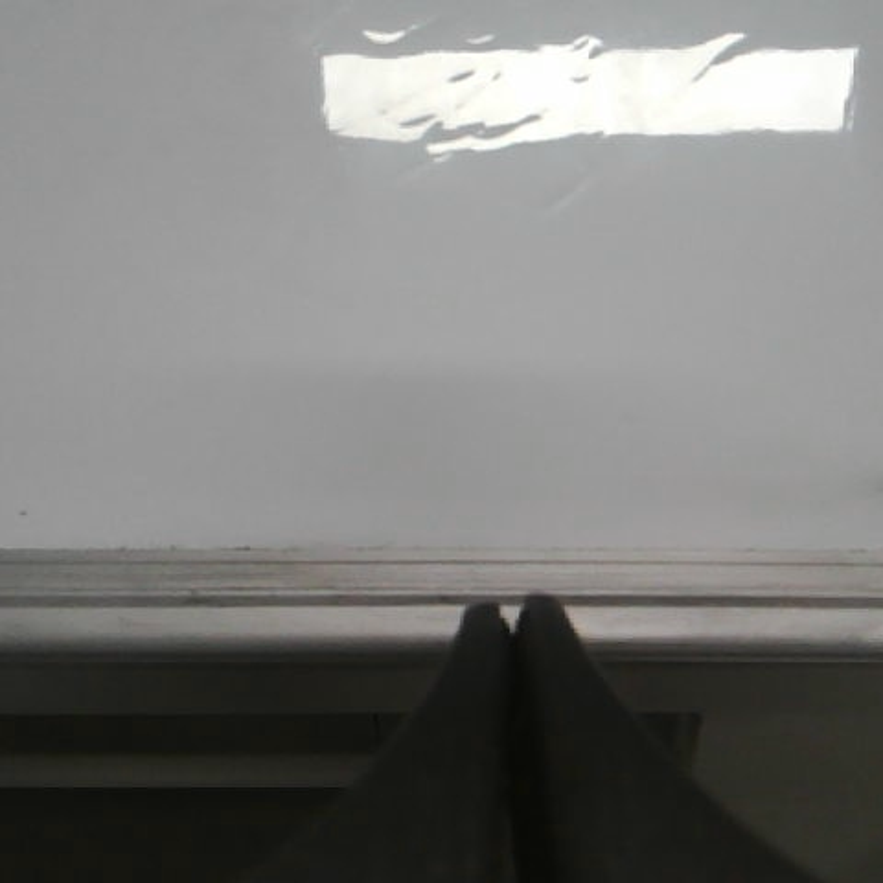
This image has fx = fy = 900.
- Left or right of the claw is the ledge at (203, 591)?
- Left
- Along the approach axis only, how far from the fingertips to the ledge at (203, 591)?
- 5.3 cm
